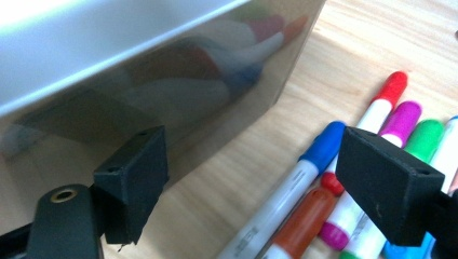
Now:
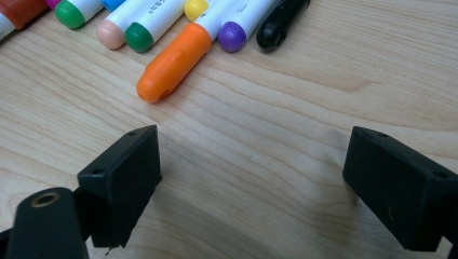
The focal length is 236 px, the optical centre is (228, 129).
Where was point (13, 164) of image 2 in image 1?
out of view
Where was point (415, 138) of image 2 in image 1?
out of view
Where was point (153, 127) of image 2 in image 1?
on the gripper
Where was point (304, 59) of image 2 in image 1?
out of view
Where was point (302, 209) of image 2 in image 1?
out of view
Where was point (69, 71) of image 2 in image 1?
out of view
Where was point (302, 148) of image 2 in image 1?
out of view
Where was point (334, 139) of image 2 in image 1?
out of view
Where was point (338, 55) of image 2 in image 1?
out of view
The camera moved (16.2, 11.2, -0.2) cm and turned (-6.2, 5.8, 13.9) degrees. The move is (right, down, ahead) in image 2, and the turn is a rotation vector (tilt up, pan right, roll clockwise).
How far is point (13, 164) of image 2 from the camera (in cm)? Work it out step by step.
Match in image 1: out of view, so can't triangulate
Depth: about 10.6 cm
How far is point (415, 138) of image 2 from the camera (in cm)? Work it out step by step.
Match in image 1: out of view, so can't triangulate
Depth: about 11.0 cm
